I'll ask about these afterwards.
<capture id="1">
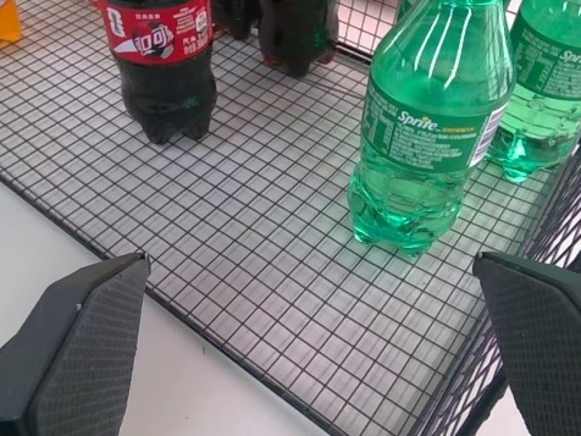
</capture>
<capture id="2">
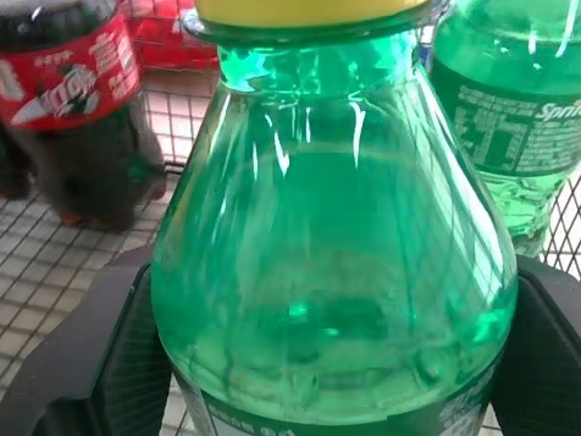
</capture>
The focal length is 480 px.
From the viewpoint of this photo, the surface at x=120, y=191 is 24.7 cm away.
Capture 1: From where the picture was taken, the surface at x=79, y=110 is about 34.2 cm away.
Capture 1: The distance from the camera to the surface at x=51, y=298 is 7.4 cm.
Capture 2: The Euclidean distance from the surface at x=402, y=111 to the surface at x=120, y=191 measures 21.0 cm.
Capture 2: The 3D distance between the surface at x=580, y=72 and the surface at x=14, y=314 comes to 24.0 cm.
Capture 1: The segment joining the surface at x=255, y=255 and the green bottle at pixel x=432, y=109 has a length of 12.4 cm.
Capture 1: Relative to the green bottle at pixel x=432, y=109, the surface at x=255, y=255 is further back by 6.6 cm.
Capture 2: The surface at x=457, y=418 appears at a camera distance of 6.8 cm.
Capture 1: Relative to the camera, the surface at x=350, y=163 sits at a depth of 32.7 cm.
